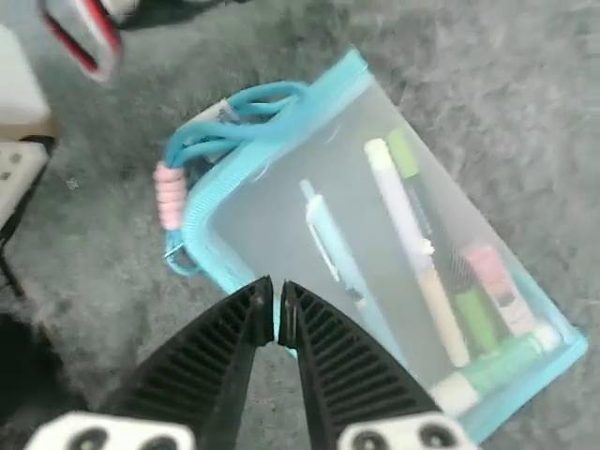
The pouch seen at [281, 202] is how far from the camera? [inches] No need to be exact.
Depth: 9 inches.
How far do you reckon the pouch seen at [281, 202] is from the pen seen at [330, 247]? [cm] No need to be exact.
Somewhere around 4 centimeters.
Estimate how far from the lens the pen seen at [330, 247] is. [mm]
The pen seen at [330, 247] sits about 223 millimeters away.
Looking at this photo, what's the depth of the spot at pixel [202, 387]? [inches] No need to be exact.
Close to 3 inches.
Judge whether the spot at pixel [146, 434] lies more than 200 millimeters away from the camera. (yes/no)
no
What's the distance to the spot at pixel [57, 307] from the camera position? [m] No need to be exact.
Roughly 0.22 meters.
